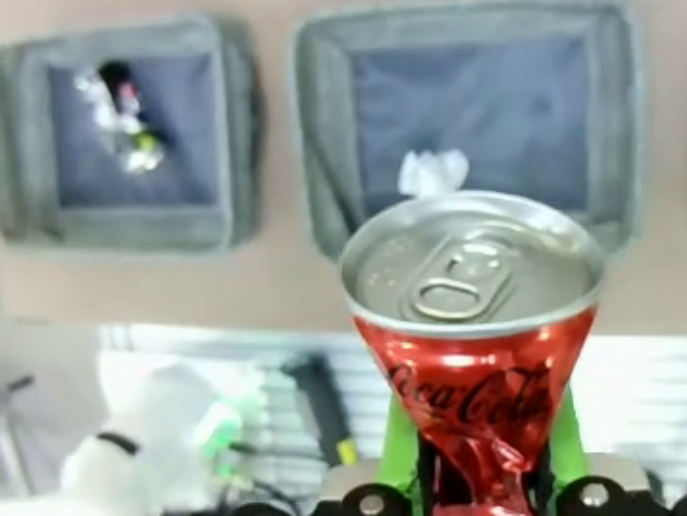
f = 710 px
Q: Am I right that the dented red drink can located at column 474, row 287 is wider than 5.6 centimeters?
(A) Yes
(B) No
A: B
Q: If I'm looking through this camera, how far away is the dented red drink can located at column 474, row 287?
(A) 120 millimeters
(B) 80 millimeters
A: A
